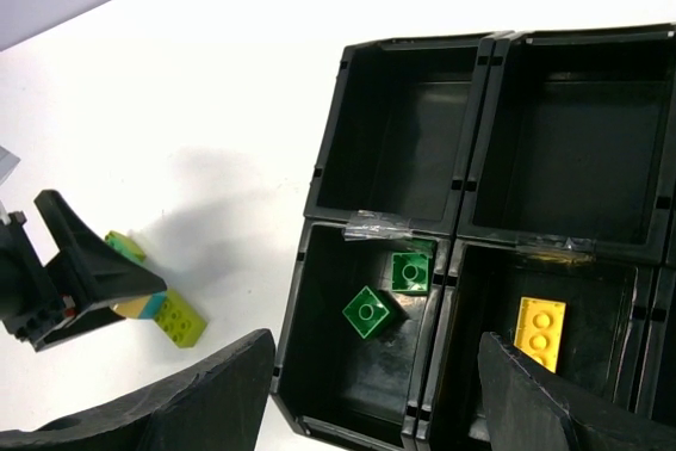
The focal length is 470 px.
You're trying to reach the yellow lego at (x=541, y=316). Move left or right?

Looks like right.

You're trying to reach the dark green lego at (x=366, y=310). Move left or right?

Looks like left.

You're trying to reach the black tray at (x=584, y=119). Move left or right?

Looks like right.

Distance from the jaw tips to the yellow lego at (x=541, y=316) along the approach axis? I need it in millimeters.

123 millimeters from the fingertips.

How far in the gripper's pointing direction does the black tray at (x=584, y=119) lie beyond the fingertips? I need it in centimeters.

Estimated 25.3 centimeters.

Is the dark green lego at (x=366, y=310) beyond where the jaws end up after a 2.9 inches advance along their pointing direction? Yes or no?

Yes

